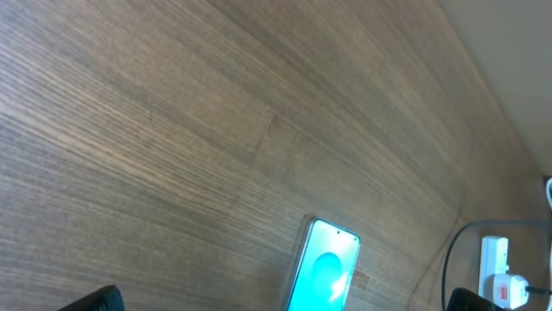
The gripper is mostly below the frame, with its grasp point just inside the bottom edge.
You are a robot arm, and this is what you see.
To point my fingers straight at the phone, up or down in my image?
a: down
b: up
a: down
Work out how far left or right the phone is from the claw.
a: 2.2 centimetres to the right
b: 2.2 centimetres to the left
a: 2.2 centimetres to the right
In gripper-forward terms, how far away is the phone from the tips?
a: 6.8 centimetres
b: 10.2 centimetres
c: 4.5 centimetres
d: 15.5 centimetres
d: 15.5 centimetres
